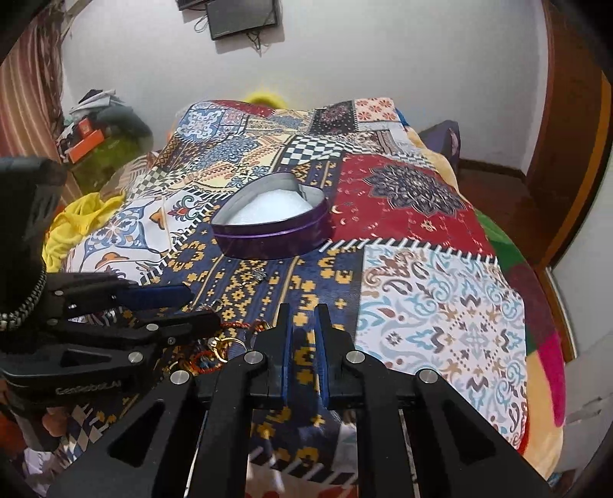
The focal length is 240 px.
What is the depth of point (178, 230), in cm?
25.4
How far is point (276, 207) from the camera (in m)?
0.219
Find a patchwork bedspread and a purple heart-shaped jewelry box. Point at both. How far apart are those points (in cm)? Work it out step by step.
Patchwork bedspread: pixel (407, 274), depth ≈ 14.5 cm
Purple heart-shaped jewelry box: pixel (294, 236), depth ≈ 17.9 cm
Offset across the image ≈ 8.0 cm
Depth offset = 17.9 − 14.5 = 3.4 cm
Distance = √(offset across the image² + depth offset²) = √(8.0² + 3.4²) = 8.7 cm
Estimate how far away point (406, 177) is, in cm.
24.6
